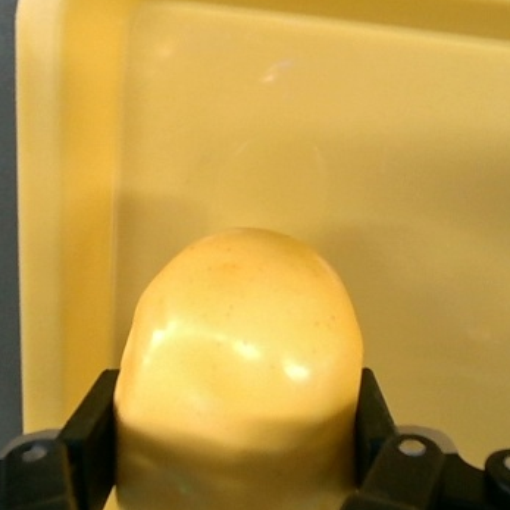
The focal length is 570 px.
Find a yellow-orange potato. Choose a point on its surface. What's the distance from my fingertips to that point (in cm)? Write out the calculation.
Where the fingertips would meet: at (239, 420), depth ≈ 16.4 cm
Yellow-orange potato: at (241, 368), depth ≈ 12.0 cm
Forward = object depth - fingertip depth = 12.0 - 16.4 = -4.4 cm
Right of the fingertips ≈ 0.3 cm
Down from the fingertips ≈ -2.8 cm
Total distance = √(forward² + right² + down²) = √((-4.4)² + 0.3² + (-2.8)²) = 5.2 cm
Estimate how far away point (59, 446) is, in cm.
11.9
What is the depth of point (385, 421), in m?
0.13
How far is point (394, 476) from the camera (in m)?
0.10
